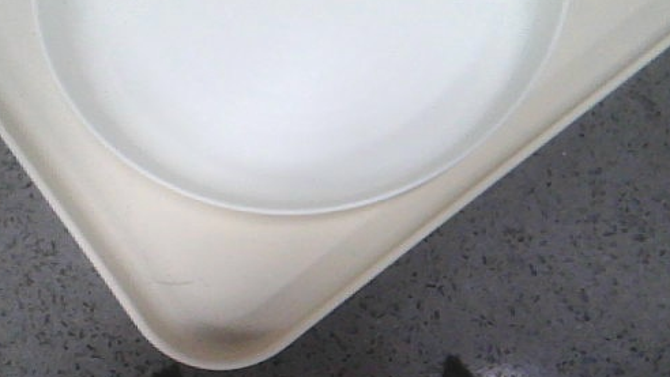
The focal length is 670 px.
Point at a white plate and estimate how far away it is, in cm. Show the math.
Position in the image: (277, 93)
Opposite edges: (64, 92), (524, 92)
Size in pixels = 524 - 64 = 460 px
True size ≈ 15.9 cm
Depth = focal length × true size / size in pixels = 670 × 15.9 / 460 = 23.2 cm
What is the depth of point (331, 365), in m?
0.223
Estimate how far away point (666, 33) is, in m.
0.235
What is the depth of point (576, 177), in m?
0.228
